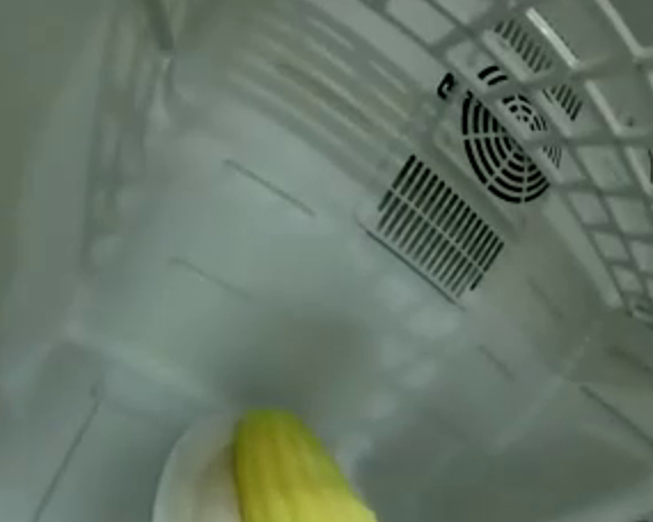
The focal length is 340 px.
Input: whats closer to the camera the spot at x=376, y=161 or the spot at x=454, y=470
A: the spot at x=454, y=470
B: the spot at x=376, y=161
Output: B
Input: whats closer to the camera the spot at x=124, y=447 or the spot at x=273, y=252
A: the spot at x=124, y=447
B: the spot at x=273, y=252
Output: A
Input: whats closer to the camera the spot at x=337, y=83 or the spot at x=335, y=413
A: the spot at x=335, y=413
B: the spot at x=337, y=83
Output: B
